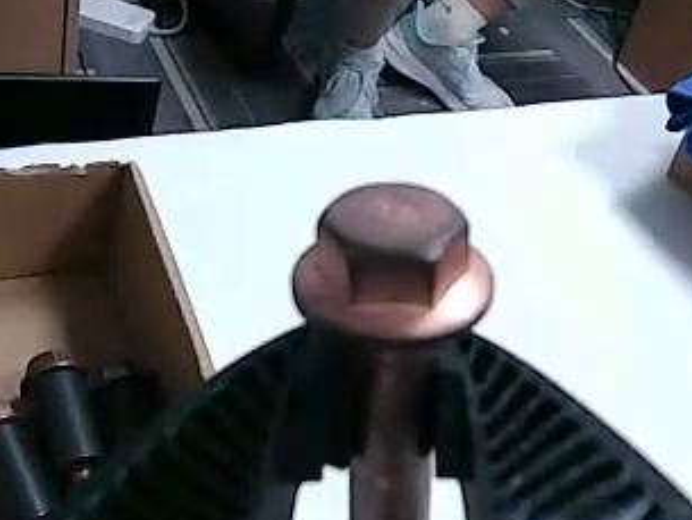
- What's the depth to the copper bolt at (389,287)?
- 0.111 meters
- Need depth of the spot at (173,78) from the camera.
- 1.755 meters
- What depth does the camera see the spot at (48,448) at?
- 0.327 meters
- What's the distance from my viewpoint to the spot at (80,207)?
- 0.380 meters
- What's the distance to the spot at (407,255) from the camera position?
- 0.108 meters
